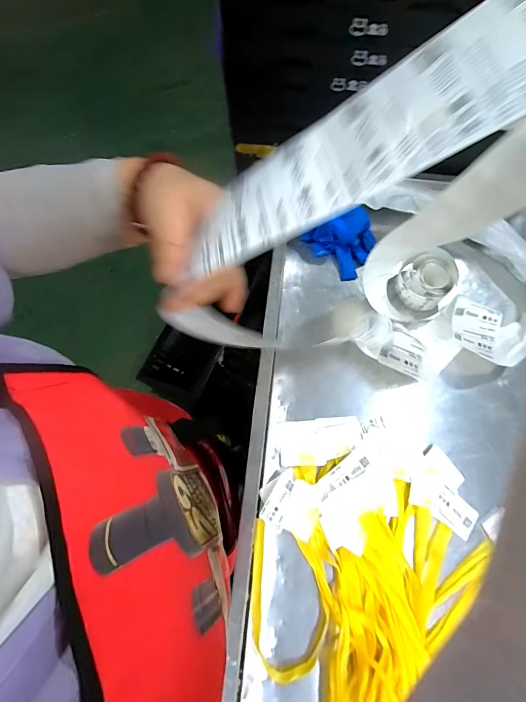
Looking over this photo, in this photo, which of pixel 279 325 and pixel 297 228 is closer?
pixel 297 228

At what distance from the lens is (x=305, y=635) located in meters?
0.515

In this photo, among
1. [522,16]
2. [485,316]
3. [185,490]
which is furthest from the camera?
[485,316]

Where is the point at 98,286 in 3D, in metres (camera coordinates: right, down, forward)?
(-0.616, -0.262, 1.340)

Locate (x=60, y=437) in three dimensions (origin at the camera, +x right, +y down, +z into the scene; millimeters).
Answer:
(-115, 45, 218)

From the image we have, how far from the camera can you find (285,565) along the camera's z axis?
0.521 m

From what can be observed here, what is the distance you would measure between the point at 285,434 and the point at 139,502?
1.073ft

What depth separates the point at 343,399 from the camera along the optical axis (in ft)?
1.865

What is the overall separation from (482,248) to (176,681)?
2.259 feet

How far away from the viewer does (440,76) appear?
15.5 centimetres

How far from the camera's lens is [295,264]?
1.945 feet

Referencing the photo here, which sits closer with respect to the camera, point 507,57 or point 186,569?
point 507,57

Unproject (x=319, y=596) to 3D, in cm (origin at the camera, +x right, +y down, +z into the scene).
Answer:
(7.2, 29.6, 51.8)

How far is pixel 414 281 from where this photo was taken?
1.794 ft

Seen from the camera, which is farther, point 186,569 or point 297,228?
point 186,569

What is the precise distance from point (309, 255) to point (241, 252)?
42.5cm

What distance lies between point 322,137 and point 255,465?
1.410 ft

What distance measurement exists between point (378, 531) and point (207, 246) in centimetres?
45.9

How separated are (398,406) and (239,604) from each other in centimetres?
32.8

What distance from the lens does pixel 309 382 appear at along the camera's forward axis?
0.580 meters

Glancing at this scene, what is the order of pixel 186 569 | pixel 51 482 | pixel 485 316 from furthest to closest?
1. pixel 485 316
2. pixel 186 569
3. pixel 51 482

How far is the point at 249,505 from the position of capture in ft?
1.669

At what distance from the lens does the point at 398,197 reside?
0.578m
